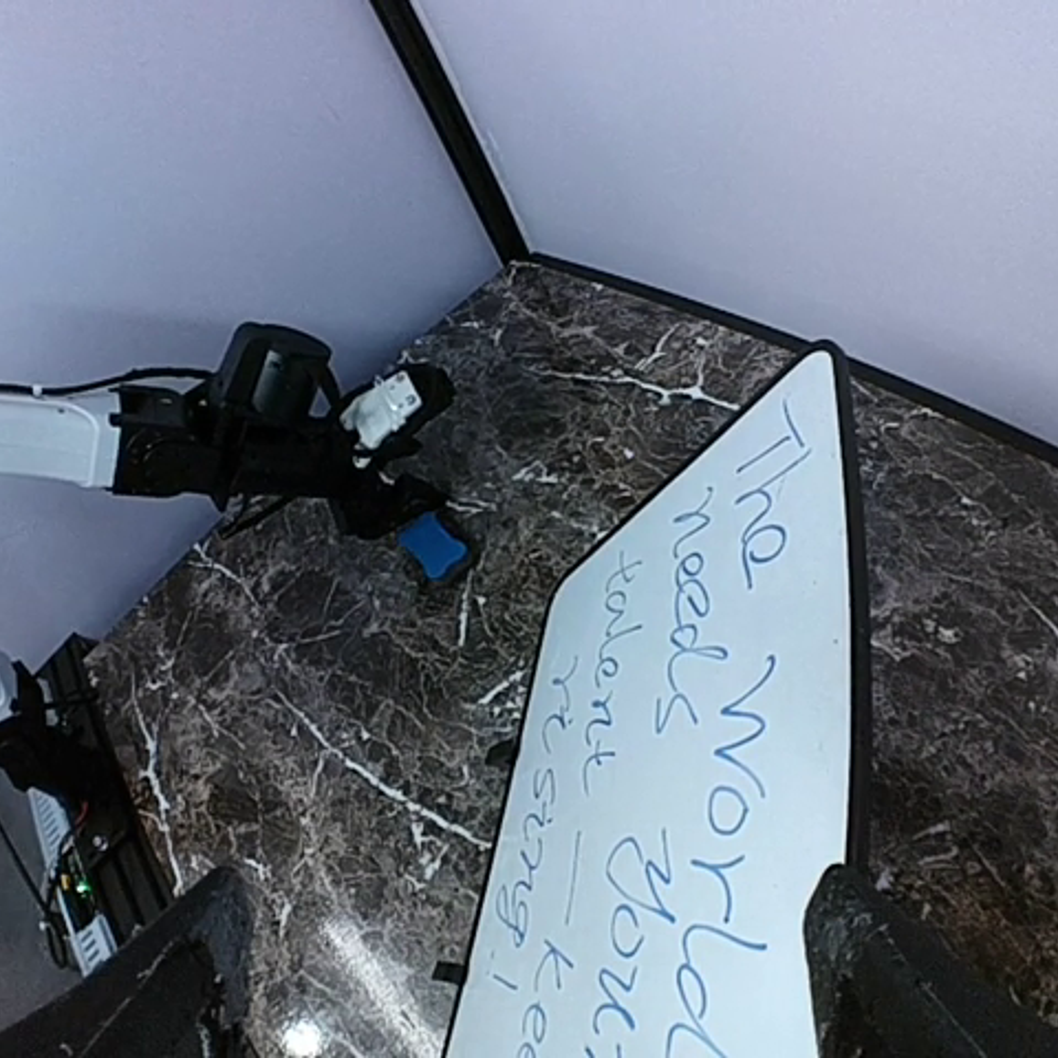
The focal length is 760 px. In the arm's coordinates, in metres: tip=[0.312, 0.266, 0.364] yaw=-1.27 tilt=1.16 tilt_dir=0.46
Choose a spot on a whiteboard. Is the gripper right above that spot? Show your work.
Whiteboard: pixel (675, 821)
Going straight down, the gripper lands at: (695, 988)
Gap right in the picture ≈ -0.006 m
Gap up in the picture ≈ 0.069 m
Picture right, in the arm's axes = (cos(yaw), sin(yaw)) = (cos(-1.27), sin(-1.27)) = (0.296, -0.955)
Picture up, in the arm's axes = (-sin(yaw), cos(yaw)) = (0.955, 0.296)
Move = gap right × picture right + gap up × picture up = -0.006 × (0.296, -0.955) + 0.069 × (0.955, 0.296) = (0.064, 0.026) m
Goal = tip + move = (0.312, 0.266) + (0.064, 0.026) = (0.376, 0.292) m
Length of the move = √(0.064² + 0.026²) = 0.069 m
Lined up (within 0.02 m)? 0.069 ≥ 0.02, so no
